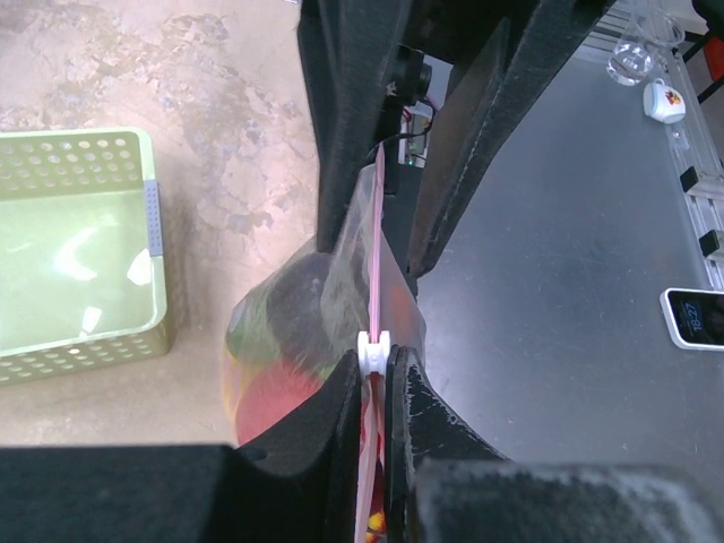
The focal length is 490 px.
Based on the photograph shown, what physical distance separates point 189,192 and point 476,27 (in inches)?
18.48

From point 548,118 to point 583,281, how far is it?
0.890 ft

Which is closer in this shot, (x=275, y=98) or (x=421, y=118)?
(x=421, y=118)

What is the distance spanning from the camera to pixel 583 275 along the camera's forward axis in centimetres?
56.8

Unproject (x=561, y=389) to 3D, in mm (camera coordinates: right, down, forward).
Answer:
(211, 125, 494)

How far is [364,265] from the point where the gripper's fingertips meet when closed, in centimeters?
2.8

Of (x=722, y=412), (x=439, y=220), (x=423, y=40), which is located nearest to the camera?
(x=439, y=220)

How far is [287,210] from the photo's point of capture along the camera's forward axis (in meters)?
0.557

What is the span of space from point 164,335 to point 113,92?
340mm

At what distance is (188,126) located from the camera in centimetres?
59.3

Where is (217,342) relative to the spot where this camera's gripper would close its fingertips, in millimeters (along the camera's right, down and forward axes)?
(-142, 41, 326)

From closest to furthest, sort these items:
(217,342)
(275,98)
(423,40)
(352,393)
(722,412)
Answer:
1. (352,393)
2. (423,40)
3. (217,342)
4. (722,412)
5. (275,98)

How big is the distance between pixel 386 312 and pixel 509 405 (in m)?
0.379

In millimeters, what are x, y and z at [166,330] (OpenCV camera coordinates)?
(-165, 51, 431)

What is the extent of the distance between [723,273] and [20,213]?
32.57 inches

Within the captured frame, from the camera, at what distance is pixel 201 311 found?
48.6cm

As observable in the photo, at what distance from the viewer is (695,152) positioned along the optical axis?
704mm

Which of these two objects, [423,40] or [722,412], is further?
[722,412]

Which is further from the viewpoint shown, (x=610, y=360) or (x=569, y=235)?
(x=569, y=235)

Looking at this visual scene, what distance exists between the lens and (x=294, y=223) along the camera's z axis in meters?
0.551

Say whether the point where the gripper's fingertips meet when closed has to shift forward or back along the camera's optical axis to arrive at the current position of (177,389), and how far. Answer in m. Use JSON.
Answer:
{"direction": "forward", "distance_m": 0.300}

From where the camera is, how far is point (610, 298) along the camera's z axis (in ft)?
1.832

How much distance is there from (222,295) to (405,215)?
221 mm

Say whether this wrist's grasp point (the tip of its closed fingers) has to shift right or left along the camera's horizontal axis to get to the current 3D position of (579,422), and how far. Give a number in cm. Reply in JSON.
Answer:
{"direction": "right", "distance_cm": 21.8}

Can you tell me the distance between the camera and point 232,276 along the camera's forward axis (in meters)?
0.509

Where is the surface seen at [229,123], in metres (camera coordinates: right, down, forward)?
(-0.159, -0.178, 0.604)

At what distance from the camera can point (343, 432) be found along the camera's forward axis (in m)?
0.086
